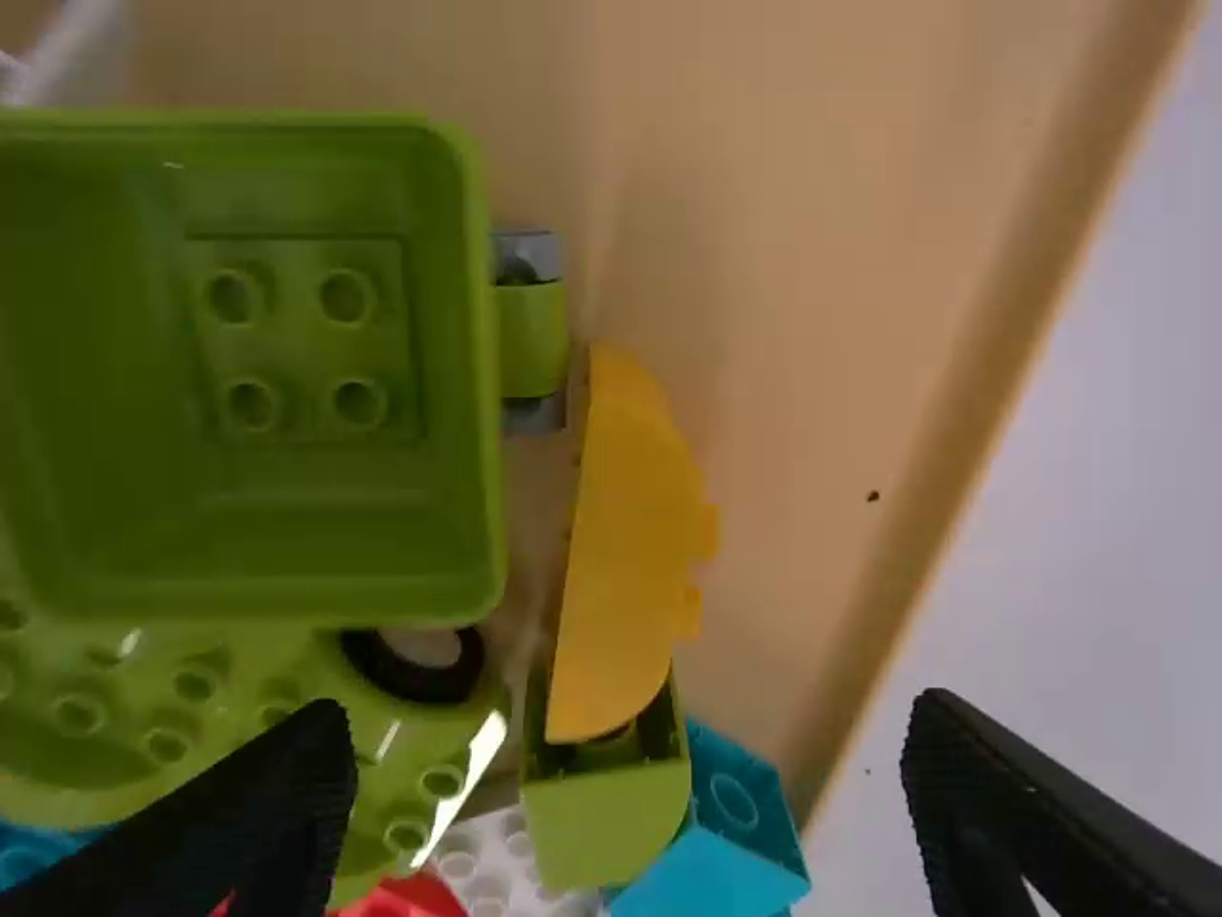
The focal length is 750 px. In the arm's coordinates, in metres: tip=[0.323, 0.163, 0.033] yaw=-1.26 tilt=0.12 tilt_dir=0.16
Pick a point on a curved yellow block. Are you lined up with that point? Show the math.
Curved yellow block: pixel (642, 524)
Where the gripper would land: (627, 613)
Error right in the picture ≈ 0.002 m
Error up in the picture ≈ 0.016 m
Picture right, in the arm's axes = (cos(yaw), sin(yaw)) = (cos(-1.26), sin(-1.26)) = (0.306, -0.952)
Picture up, in the arm's axes = (-sin(yaw), cos(yaw)) = (0.952, 0.306)
Move = error right × picture right + error up × picture up = 0.002 × (0.306, -0.952) + 0.016 × (0.952, 0.306) = (0.016, 0.003) m
Goal = tip + move = (0.323, 0.163) + (0.016, 0.003) = (0.339, 0.166) m
Distance to move = √(0.016² + 0.003²) = 0.016 m
Lined up (within 0.02 m)? 0.016 < 0.02, so yes
